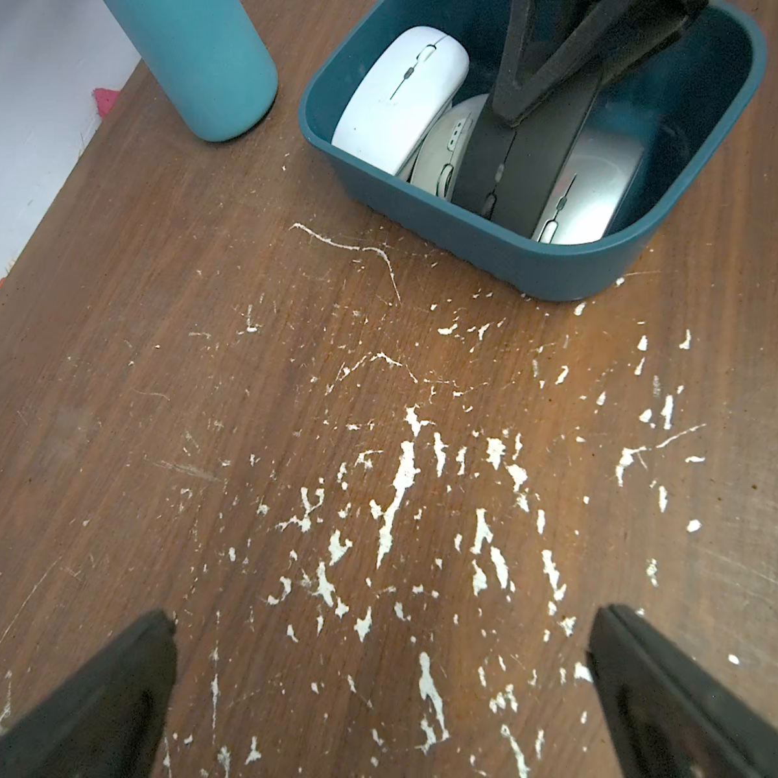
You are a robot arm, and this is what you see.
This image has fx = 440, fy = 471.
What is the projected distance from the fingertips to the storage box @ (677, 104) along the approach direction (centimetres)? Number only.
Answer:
24.4
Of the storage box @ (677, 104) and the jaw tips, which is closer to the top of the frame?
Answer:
the storage box @ (677, 104)
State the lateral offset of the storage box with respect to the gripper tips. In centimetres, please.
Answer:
right: 18.5
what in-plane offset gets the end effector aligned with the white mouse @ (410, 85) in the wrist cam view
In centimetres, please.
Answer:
right: 2.5 / up: 12.2
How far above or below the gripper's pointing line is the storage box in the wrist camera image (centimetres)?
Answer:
up: 11.0
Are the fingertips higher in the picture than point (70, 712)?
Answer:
yes
